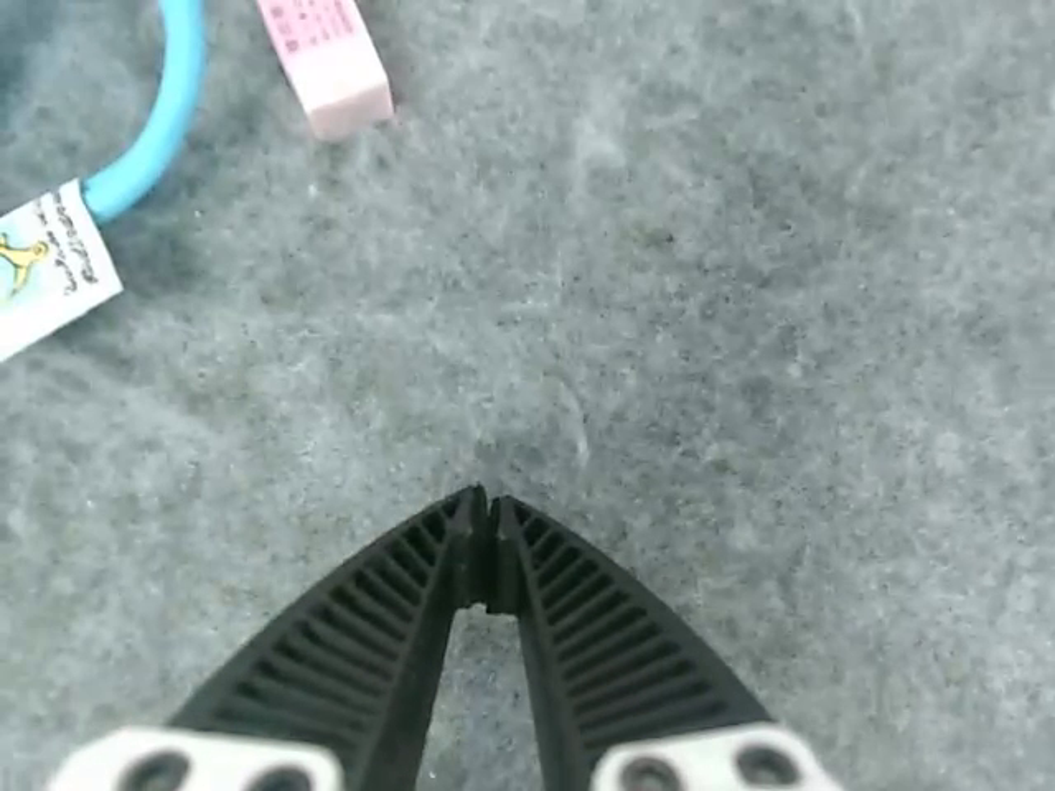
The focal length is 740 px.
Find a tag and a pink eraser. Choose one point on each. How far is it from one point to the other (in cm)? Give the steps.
Tag: at (48, 264), depth ~ 12.2 cm
Pink eraser: at (323, 58), depth ~ 13.0 cm
Difference across the image ~ 5.7 cm
Depth difference = 13.0 - 12.2 = 0.8 cm
Distance = sqrt(difference across the image**2 + depth difference**2) = sqrt(5.7**2 + 0.8**2) = 5.8 cm
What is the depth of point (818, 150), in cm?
14.8
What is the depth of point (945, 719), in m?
0.139
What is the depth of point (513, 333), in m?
0.140
